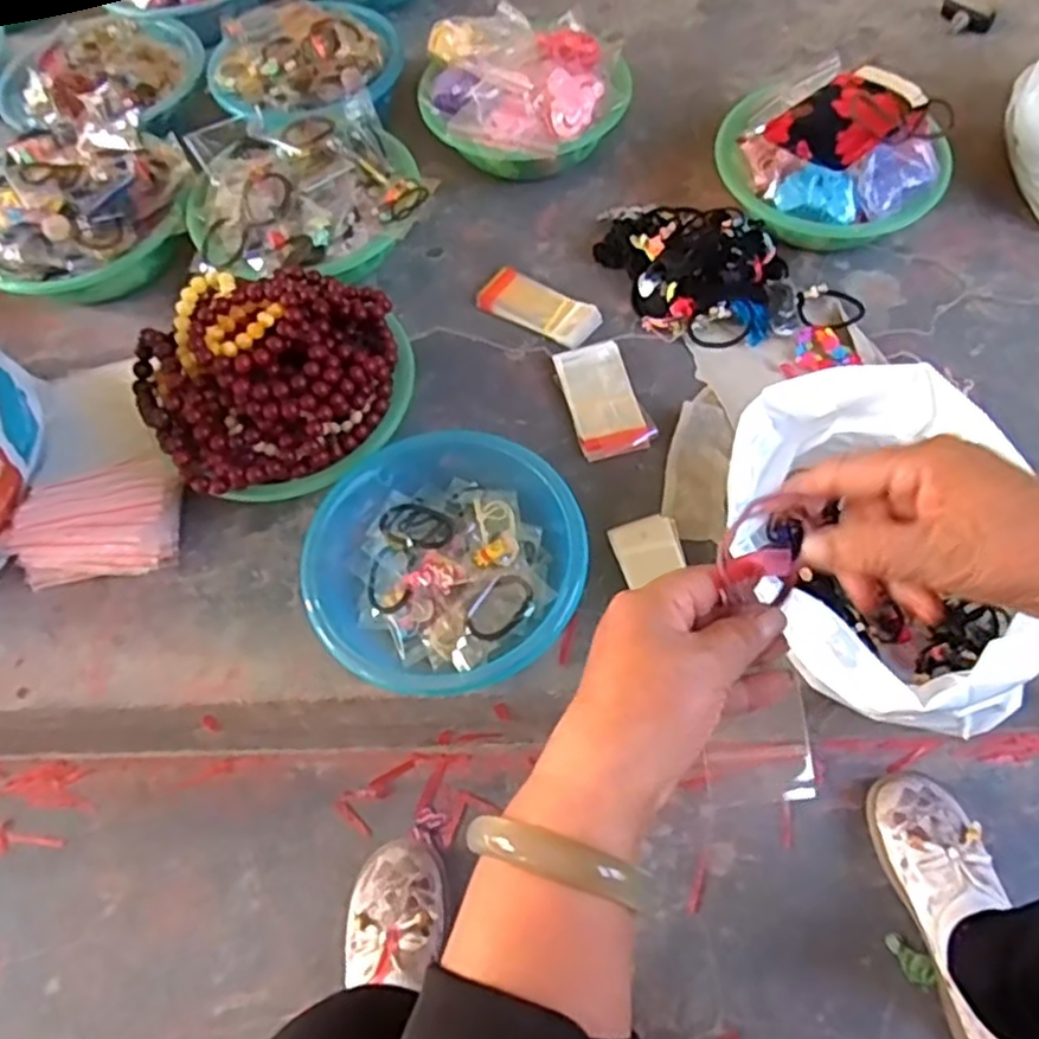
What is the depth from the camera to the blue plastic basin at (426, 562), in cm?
67.0
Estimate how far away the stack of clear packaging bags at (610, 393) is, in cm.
77.1
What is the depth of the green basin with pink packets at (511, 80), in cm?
92.0
